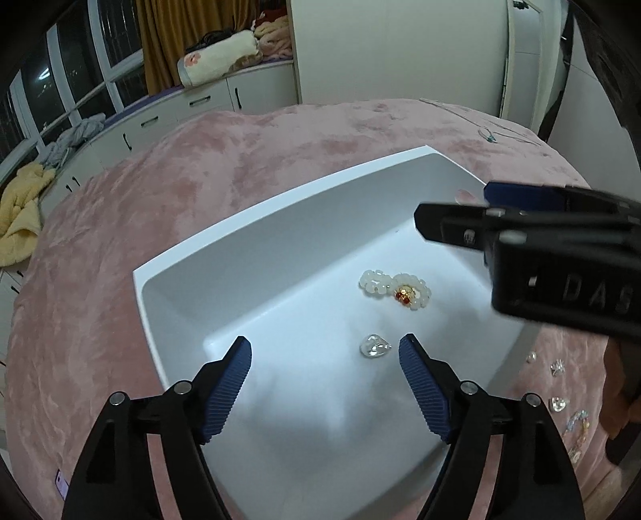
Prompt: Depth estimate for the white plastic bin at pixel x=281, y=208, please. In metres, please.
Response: 0.152 m

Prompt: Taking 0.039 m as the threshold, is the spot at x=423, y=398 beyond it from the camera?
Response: Yes

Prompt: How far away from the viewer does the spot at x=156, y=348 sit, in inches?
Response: 3.9 in

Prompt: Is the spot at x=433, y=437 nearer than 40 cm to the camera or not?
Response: Yes

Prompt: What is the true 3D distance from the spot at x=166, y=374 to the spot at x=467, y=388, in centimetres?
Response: 12.6 cm

